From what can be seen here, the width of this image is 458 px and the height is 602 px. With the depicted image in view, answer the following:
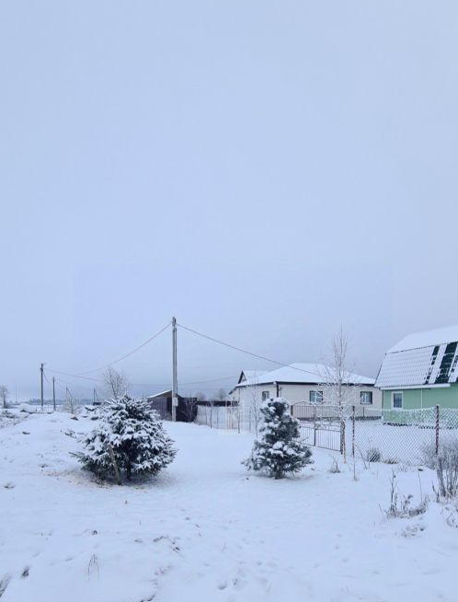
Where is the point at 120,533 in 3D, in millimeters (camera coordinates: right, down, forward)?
(-1151, 2457, 4775)

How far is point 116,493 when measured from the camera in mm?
7728

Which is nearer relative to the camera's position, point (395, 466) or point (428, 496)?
point (428, 496)

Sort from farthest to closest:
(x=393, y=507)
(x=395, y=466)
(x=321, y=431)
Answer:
(x=321, y=431) → (x=395, y=466) → (x=393, y=507)

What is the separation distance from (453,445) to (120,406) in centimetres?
783

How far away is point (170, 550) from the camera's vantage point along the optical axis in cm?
426

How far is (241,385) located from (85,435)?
28141 mm

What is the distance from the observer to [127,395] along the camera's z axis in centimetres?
934

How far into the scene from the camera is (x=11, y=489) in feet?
22.7

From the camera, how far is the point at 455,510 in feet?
17.5

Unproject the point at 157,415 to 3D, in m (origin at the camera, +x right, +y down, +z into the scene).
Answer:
(-1.51, 2.43, 9.57)

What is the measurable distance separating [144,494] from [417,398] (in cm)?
1974

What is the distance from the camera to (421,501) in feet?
21.4

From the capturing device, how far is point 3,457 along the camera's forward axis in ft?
31.0

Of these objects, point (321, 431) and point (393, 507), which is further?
point (321, 431)

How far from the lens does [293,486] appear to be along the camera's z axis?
874 cm

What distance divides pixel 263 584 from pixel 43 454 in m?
7.74

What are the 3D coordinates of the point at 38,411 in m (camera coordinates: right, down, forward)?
(-14.82, 8.64, 35.28)

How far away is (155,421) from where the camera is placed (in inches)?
367

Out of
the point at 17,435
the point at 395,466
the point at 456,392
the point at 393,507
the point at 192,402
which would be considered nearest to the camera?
the point at 393,507

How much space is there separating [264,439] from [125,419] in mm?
3043

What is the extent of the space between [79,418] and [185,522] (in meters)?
19.1

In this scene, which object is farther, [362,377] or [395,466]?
[362,377]
